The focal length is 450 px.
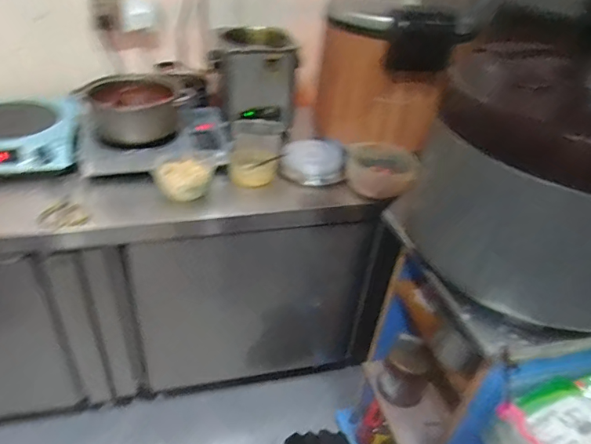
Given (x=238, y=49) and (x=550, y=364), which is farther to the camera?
(x=238, y=49)

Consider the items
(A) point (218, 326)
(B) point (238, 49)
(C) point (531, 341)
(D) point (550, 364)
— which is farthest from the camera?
(A) point (218, 326)

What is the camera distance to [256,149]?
123.3 cm

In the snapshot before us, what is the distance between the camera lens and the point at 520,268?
94.5 centimetres

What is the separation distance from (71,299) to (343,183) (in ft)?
2.462

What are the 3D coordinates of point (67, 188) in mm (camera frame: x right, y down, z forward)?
(-610, -89, 1165)

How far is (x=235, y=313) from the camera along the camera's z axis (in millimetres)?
1470

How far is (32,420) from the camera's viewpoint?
1.370 metres

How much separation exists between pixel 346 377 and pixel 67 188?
1068 mm

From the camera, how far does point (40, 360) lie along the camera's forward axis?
1390mm

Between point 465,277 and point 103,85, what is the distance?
101.9 cm

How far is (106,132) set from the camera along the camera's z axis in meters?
1.136

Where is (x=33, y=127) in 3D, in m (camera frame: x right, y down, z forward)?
(-0.766, -0.276, 1.279)

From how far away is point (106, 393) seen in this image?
130.7 cm

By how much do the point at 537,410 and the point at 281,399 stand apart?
2.912ft

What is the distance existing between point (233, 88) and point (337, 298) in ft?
2.421

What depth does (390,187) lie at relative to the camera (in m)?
1.087

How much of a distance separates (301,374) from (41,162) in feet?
3.386

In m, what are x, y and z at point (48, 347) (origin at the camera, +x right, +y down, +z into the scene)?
(-0.759, 0.387, 1.313)

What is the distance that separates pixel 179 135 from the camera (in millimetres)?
1230

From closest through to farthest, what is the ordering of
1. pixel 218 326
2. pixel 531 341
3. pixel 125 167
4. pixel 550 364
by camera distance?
pixel 531 341 → pixel 550 364 → pixel 125 167 → pixel 218 326

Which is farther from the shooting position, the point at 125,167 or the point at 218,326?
the point at 218,326

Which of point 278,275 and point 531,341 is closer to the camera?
point 531,341
